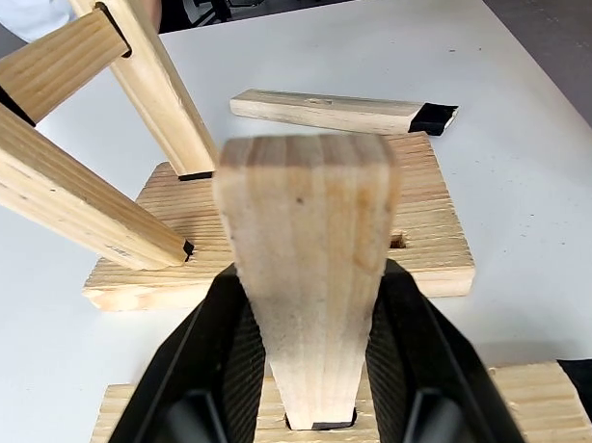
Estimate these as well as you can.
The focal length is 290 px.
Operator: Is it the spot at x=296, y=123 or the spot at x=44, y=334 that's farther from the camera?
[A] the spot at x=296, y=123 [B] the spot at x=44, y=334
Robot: [A] the spot at x=296, y=123
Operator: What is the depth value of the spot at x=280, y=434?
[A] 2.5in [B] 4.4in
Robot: [B] 4.4in
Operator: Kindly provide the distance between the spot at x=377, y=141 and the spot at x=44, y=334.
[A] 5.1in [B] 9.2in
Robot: [B] 9.2in
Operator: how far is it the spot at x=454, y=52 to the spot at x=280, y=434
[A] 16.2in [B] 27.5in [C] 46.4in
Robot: [A] 16.2in
